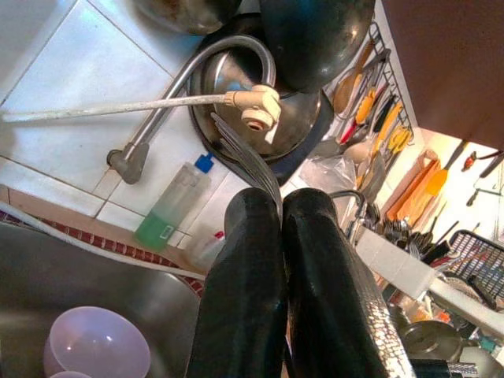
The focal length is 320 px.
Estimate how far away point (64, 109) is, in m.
0.433
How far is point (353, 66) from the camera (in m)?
0.672
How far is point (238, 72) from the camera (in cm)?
50.9
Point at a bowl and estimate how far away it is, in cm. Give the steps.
Location: (91, 342)
Endpoints: (46, 342), (146, 342)
Size in pixels = 146 - 46 = 100 px
True size ≈ 14.2 cm
Distance = focal length · true size / size in pixels = 320 · 14.2 / 100 = 45.4 cm
